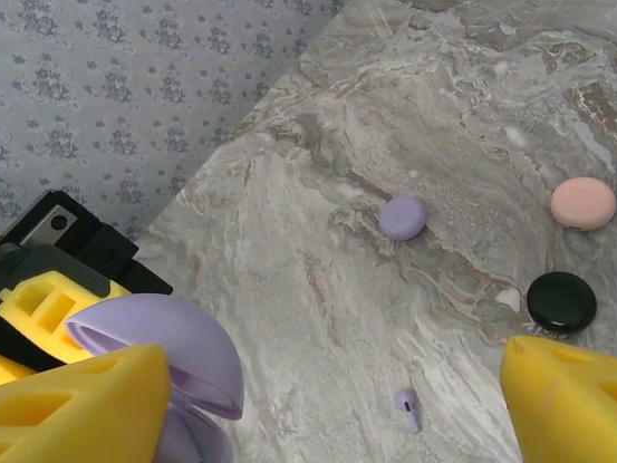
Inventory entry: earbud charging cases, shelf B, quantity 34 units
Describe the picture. Yellow and black gripper parts surround a marbled surface with an open lavender case at the left, a loose lavender earbud, and small rounded lavender, pink and black cases.
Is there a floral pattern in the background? Yes, there is
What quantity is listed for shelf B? The listed quantity is 34 units.
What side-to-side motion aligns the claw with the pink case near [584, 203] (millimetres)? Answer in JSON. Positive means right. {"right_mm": 213}
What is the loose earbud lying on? A marble-patterned surface
